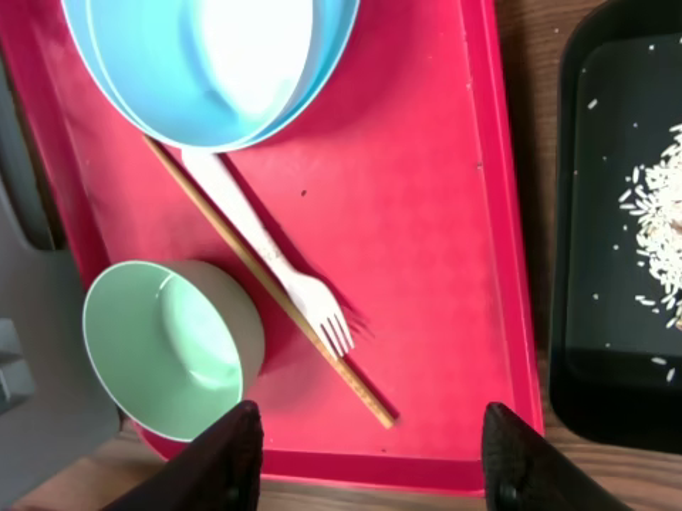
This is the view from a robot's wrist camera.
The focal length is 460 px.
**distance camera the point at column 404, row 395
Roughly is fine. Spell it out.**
Twenty-eight centimetres

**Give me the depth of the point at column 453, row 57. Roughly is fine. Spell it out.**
Twenty-two centimetres

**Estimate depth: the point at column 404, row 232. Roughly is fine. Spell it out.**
Twenty-five centimetres

